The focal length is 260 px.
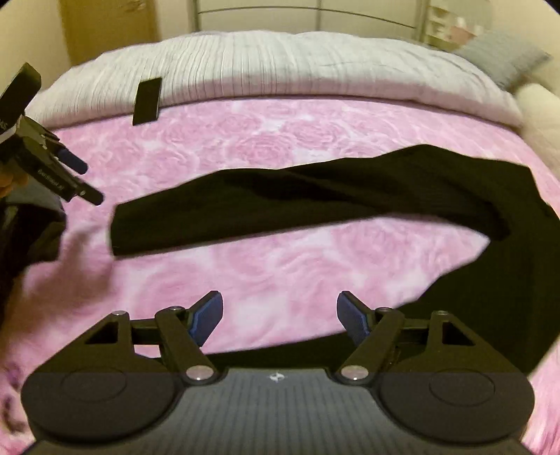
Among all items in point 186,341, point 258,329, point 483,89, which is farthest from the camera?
point 483,89

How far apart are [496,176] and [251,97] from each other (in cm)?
69.0

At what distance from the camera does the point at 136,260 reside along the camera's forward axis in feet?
1.08

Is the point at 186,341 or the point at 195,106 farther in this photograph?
the point at 195,106

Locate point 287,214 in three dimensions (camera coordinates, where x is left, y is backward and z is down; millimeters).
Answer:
(-6, -373, -39)

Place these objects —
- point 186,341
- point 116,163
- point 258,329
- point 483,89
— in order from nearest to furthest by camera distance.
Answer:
point 186,341
point 258,329
point 116,163
point 483,89

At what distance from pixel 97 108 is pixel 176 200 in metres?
0.54

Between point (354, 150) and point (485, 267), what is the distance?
33.9 cm

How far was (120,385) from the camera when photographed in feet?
0.15

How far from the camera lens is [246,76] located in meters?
0.62

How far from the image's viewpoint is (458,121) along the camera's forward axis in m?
0.68

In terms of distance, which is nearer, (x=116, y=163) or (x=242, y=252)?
(x=242, y=252)

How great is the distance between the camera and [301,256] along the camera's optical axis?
1.119 feet

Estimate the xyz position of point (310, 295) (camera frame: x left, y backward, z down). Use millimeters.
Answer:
(-33, -308, 64)

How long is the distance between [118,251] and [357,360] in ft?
1.24

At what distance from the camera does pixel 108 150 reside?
1.653 ft

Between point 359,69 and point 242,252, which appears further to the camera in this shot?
point 359,69

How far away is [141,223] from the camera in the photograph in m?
0.36

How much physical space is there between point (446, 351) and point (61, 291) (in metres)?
0.45

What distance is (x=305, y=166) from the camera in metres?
0.43

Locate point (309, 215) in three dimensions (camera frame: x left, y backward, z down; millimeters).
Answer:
(-38, -375, -37)

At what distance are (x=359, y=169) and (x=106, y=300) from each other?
43.5 cm

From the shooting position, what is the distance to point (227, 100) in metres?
0.64
